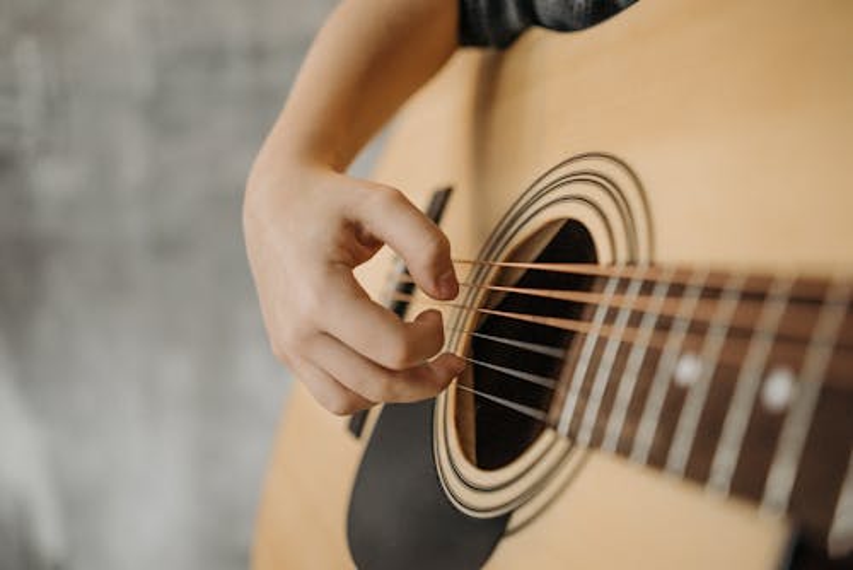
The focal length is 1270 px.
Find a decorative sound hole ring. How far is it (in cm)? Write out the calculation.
Location: (519, 236)
Edges: (468, 512), (594, 154)
Apparent size = sqrt((594 - 468)^2 + (512 - 154)^2) = 380 px
Real size ≈ 13.6 cm
Distance = focal length * real size / apparent size = 1270 * 13.6 / 380 = 45.5 cm
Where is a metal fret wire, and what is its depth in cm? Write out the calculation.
Location: (748, 388)
Edges: (715, 488), (782, 280)
Apparent size = sqrt((782 - 715)^2 + (488 - 280)^2) = 219 px
Real size ≈ 5.8 cm
Distance = focal length * real size / apparent size = 1270 * 5.8 / 219 = 33.6 cm
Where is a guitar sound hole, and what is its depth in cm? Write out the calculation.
Location: (487, 415)
Edges: (478, 466), (567, 221)
Apparent size = sqrt((567 - 478)^2 + (466 - 221)^2) = 261 px
Real size ≈ 9.7 cm
Distance = focal length * real size / apparent size = 1270 * 9.7 / 261 = 47.2 cm
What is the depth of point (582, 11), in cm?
48.7
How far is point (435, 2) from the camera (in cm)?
56.1
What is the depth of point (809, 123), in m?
0.371
